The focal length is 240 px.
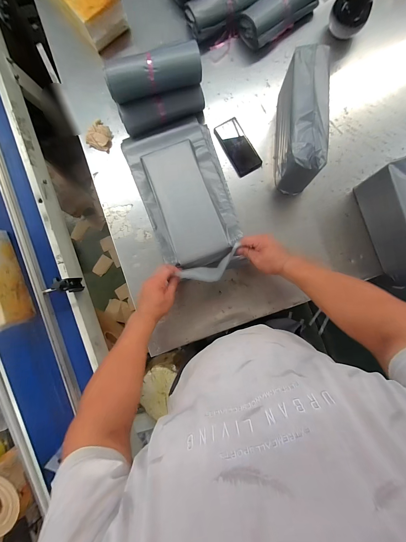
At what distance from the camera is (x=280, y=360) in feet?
1.07

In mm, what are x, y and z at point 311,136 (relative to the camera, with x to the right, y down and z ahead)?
(253, -312, 560)

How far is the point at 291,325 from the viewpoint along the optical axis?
66.0 centimetres

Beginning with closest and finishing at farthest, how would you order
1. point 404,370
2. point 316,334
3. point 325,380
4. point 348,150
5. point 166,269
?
point 325,380 → point 404,370 → point 166,269 → point 348,150 → point 316,334

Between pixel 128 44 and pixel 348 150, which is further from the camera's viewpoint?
pixel 128 44

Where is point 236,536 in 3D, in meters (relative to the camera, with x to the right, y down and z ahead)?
(0.023, 0.182, 0.164)

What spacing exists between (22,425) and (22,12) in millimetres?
2398

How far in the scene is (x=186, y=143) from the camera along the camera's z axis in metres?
0.61

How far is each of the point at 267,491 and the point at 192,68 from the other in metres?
0.81

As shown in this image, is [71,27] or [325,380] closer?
[325,380]

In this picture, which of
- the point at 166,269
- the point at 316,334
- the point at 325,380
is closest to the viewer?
the point at 325,380

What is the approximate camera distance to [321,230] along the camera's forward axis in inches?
26.75

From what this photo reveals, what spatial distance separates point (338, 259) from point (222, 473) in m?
0.62

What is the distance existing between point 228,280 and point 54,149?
1412 millimetres

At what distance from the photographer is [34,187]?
2.771 ft

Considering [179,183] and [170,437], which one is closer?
[170,437]

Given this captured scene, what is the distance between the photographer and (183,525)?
7.33 inches

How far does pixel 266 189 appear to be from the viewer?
702mm

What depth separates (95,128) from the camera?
720mm

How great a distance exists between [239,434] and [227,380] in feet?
0.29

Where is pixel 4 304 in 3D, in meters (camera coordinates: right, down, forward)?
(-0.611, 0.102, 0.738)

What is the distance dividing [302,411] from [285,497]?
75 millimetres

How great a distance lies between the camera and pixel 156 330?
67.9cm
